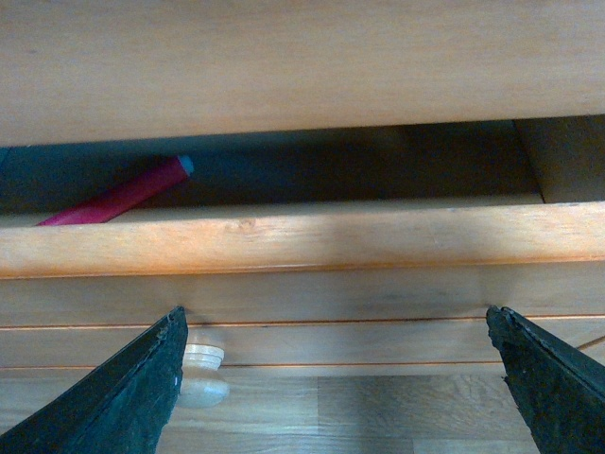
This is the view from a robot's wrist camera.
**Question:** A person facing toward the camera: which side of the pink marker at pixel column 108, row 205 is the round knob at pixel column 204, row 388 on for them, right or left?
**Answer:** left

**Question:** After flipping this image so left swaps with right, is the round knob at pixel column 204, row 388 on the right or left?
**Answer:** right

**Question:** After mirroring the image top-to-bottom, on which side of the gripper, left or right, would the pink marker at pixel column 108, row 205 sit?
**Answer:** left

